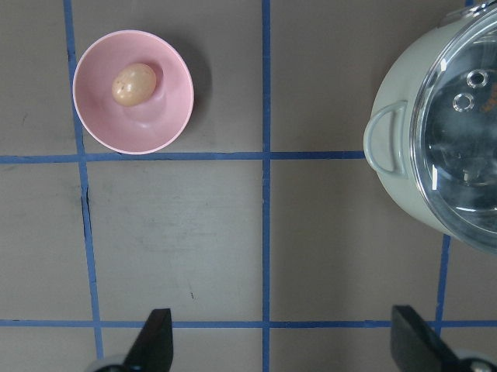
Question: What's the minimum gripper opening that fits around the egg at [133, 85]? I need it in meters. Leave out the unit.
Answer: 0.057

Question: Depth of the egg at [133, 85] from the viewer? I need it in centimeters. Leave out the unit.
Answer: 42.6

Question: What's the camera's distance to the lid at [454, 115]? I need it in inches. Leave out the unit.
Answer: 16.1

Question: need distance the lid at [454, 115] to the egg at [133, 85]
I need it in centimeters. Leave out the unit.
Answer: 37.4

